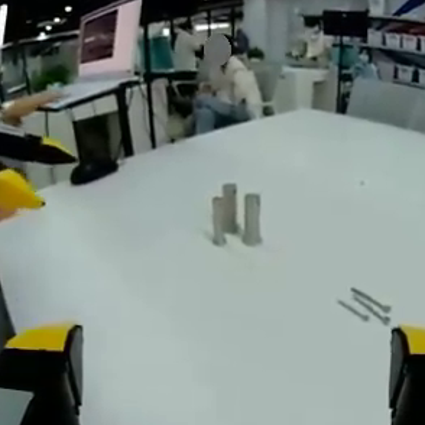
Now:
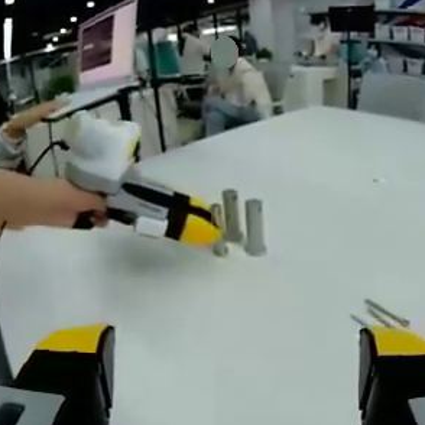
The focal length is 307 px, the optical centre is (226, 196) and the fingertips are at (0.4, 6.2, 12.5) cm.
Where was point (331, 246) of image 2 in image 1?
[321, 240]
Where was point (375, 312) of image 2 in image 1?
[360, 300]
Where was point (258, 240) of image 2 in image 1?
[255, 232]
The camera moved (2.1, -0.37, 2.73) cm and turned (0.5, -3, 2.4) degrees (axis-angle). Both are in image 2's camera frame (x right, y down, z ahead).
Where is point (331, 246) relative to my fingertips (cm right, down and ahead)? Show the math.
Same point in image 1: (321, 240)
Lens distortion: too large to triangulate
Estimated depth ≈ 35.0 cm
Right of the camera ≈ 12.7 cm
Down from the camera ≈ 6.0 cm
Offset = (right, down, depth) - fingertips = (12.7, 6.0, 35.0) - (0.4, 6.2, 12.5) = (12.3, -0.2, 22.5) cm
Would the fingertips close on that exact spot? no
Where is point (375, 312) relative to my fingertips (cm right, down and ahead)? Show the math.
Same point in image 1: (360, 300)
Lens distortion: too large to triangulate
Estimated depth ≈ 24.8 cm
Right of the camera ≈ 13.9 cm
Down from the camera ≈ 10.9 cm
Offset = (right, down, depth) - fingertips = (13.9, 10.9, 24.8) - (0.4, 6.2, 12.5) = (13.5, 4.7, 12.3) cm
Would the fingertips close on that exact spot? no
